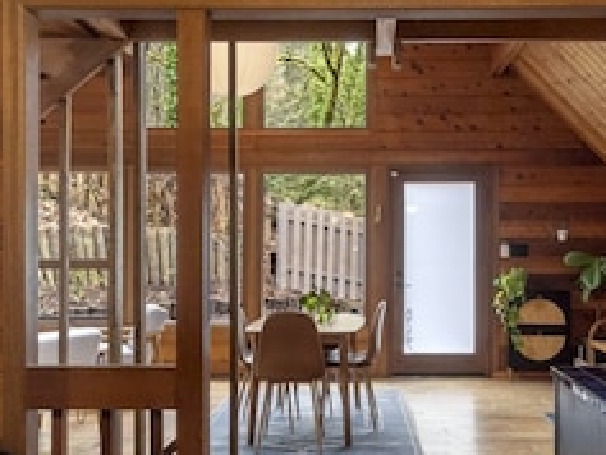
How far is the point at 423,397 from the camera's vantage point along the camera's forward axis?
20.6ft

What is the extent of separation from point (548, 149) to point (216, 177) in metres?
3.37

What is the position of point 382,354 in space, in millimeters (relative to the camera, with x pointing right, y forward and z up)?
(815, 7353, -1269)

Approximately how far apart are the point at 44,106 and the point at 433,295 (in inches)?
198

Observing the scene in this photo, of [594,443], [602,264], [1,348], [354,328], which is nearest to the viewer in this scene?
[594,443]

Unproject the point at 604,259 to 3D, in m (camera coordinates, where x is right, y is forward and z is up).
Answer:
(2.93, 6.98, -0.31)

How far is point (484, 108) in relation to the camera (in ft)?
24.3

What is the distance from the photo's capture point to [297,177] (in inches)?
303

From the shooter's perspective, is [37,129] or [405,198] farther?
[405,198]

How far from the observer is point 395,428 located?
5206 millimetres

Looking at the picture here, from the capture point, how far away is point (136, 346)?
11.4 feet

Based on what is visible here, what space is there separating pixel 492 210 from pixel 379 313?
7.77ft

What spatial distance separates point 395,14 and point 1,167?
52.2 inches

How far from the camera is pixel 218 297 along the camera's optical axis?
8.00 metres

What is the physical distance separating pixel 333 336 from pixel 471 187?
10.4 ft

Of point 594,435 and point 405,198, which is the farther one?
point 405,198

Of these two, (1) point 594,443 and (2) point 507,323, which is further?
(2) point 507,323

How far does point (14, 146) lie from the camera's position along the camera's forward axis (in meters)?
2.45

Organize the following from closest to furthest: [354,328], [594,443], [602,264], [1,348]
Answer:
[594,443] < [1,348] < [354,328] < [602,264]

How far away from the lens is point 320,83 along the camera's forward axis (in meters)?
7.80

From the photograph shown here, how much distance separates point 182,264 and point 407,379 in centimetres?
513

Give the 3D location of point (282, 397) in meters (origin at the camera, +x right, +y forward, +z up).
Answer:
(-0.13, 5.60, -1.29)

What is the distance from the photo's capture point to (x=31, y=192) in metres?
2.52
